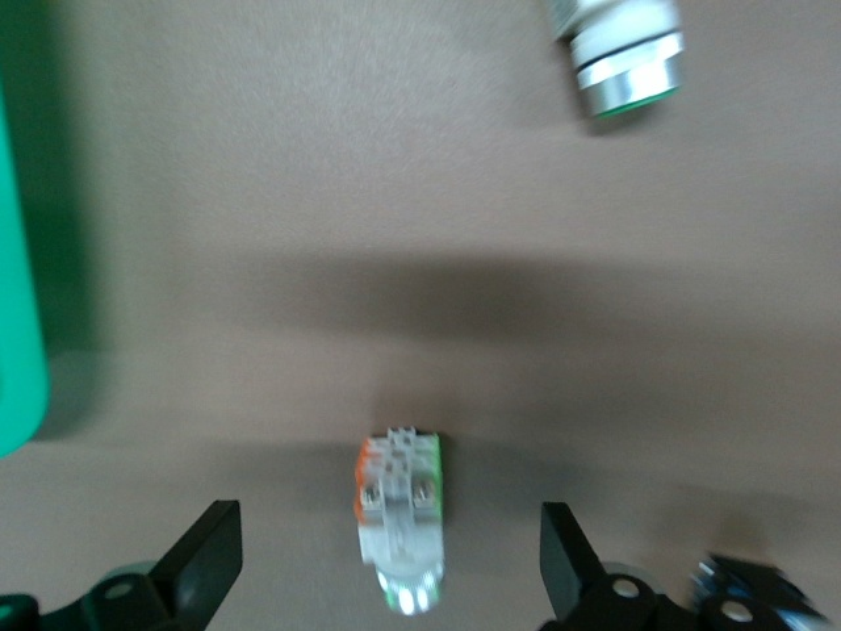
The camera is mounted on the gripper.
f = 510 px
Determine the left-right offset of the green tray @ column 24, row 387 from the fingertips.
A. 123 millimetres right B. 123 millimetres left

B. 123 millimetres left

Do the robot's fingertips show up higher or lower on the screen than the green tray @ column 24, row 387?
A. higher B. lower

B. lower

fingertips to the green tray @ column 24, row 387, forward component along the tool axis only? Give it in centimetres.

0.8 centimetres

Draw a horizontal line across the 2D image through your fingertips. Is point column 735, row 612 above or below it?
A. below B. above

A. below

